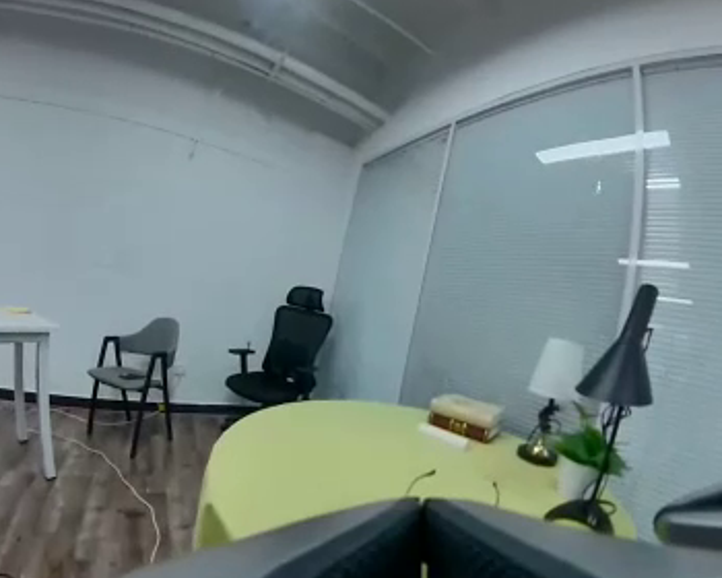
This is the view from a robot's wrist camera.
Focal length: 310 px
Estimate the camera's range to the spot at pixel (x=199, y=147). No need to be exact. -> 2.4 m
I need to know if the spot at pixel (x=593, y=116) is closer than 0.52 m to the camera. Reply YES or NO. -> NO
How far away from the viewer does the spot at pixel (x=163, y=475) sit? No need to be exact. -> 1.4 m
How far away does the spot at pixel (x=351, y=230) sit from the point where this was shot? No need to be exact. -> 2.7 m
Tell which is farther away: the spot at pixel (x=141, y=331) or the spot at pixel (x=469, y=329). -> the spot at pixel (x=141, y=331)
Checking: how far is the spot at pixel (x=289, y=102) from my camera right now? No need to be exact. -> 2.7 m
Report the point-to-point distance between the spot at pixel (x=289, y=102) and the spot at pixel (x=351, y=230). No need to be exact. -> 1.3 m
